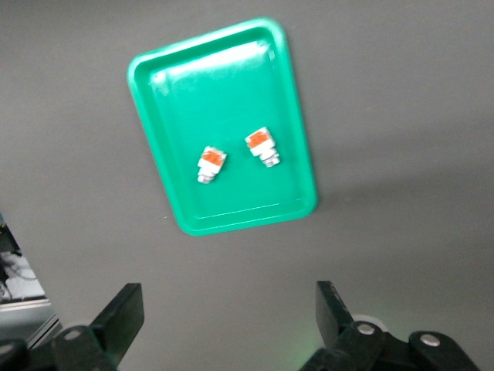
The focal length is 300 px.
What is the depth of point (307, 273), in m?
0.61
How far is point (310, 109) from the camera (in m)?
0.50
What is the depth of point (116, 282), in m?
0.68
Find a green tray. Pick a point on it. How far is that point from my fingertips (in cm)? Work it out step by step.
Where the fingertips would meet: pixel (230, 302), depth ≈ 16.4 cm
Green tray: pixel (208, 89), depth ≈ 51.2 cm
Ahead = object depth - fingertip depth = 51.2 - 16.4 = 34.8 cm
Right of the fingertips ≈ -5.9 cm
Down from the fingertips ≈ -23.3 cm
Total distance = √(ahead² + right² + down²) = √(34.8² + (-5.9)² + (-23.3)²) = 42.3 cm
